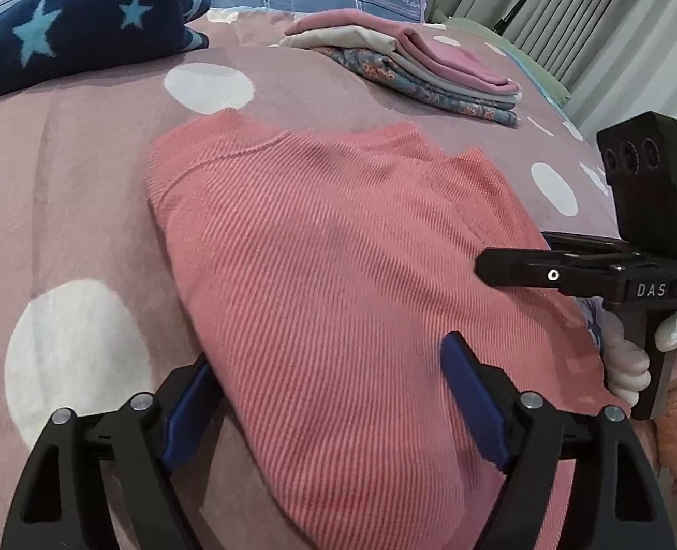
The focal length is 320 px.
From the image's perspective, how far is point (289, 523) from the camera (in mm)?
76

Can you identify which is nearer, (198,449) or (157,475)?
(157,475)

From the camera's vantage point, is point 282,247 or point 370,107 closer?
point 282,247

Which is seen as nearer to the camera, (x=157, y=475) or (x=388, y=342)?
(x=157, y=475)

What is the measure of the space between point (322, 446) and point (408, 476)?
29 millimetres

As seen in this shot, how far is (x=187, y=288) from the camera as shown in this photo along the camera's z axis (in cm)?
8.9

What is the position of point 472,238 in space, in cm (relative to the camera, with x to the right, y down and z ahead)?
(7.0, -1.8, 15.4)

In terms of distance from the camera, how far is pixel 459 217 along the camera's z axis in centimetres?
16.0

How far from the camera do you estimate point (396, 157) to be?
173 millimetres

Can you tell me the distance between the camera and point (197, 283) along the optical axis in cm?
8.8

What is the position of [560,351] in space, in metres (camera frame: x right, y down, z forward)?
(0.122, 0.045, 0.141)

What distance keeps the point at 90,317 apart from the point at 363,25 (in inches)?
12.37

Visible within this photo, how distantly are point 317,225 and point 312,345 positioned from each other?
41 millimetres

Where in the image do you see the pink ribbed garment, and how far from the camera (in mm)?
(324, 247), 104 mm

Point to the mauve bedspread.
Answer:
(59,207)

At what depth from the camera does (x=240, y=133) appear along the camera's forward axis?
115mm

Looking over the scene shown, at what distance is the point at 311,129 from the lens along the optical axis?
0.187m

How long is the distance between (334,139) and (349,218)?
0.250 ft

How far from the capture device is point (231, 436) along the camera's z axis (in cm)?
8.6
